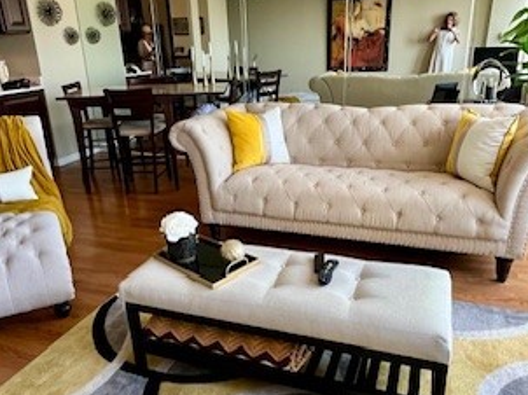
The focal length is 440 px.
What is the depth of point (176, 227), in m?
1.743
